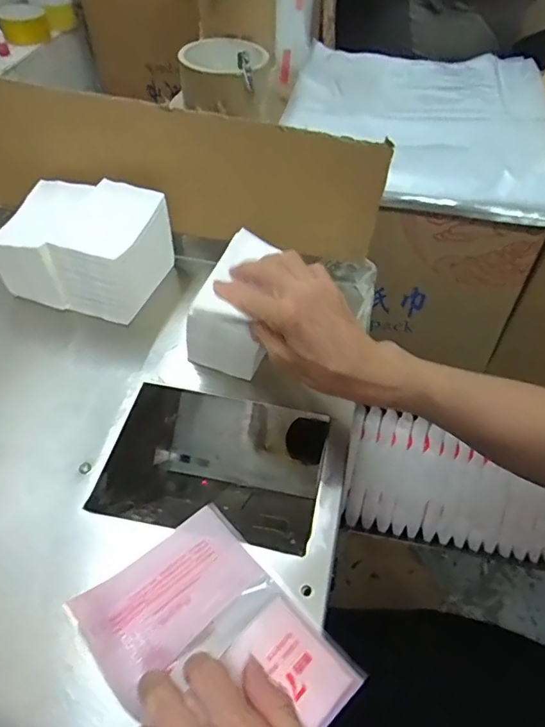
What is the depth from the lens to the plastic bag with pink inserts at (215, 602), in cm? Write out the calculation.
Opposite edges: (163, 540), (327, 726)
Real size parallel to the image plane ≈ 16.0 cm
Apparent size = √((327 - 163)² + (726 - 540)²) = 248 px
Focal length ≈ 500 px
Distance from the camera = focal length · real size / apparent size = 500 · 16.0 / 248 = 32.3 cm
